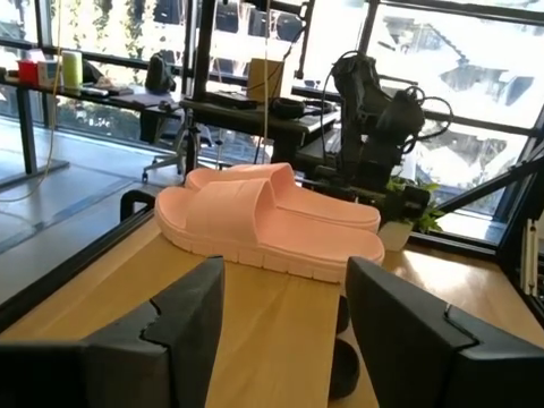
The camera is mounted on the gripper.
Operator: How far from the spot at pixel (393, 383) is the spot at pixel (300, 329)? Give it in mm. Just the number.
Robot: 209
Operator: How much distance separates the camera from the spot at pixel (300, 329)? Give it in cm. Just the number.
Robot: 27.8
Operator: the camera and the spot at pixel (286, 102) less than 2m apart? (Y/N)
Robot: Y
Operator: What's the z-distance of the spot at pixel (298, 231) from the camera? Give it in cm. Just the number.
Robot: 37.8
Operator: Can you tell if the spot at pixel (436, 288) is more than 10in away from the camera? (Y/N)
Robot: Y
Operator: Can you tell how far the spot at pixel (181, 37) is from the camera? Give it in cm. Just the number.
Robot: 303.0
